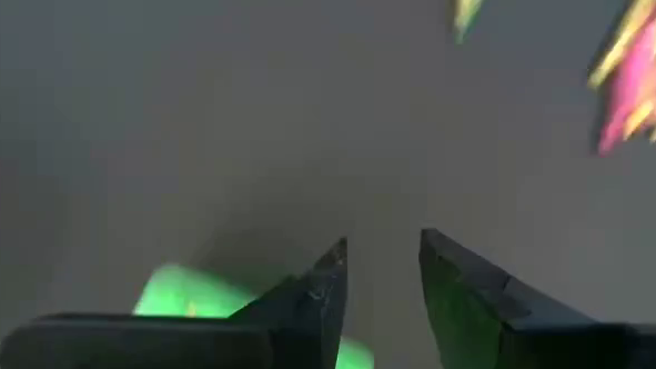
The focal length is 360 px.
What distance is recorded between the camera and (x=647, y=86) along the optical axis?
259 millimetres

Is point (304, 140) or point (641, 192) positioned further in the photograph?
point (641, 192)

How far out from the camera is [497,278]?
0.226 ft

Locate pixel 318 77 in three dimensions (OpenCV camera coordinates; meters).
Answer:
(-0.006, -0.068, 0.229)

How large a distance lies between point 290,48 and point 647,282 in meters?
0.319

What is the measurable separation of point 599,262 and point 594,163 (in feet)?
0.245

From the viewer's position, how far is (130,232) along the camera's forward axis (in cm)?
21.4

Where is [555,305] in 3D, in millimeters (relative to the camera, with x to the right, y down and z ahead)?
(39, 21, 59)

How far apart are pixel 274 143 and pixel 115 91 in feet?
0.314

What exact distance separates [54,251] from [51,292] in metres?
0.023

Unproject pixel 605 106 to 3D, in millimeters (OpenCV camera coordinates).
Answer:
(209, -59, 259)

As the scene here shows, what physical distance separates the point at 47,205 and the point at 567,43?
0.357 m

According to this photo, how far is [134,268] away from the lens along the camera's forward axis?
215mm

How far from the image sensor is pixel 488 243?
247 millimetres

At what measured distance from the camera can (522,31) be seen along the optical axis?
0.249m

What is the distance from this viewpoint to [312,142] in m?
0.229

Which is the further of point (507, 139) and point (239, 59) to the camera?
point (507, 139)

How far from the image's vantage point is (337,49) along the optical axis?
9.08 inches

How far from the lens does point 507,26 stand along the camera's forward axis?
9.75 inches

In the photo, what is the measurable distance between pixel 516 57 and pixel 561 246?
141 millimetres
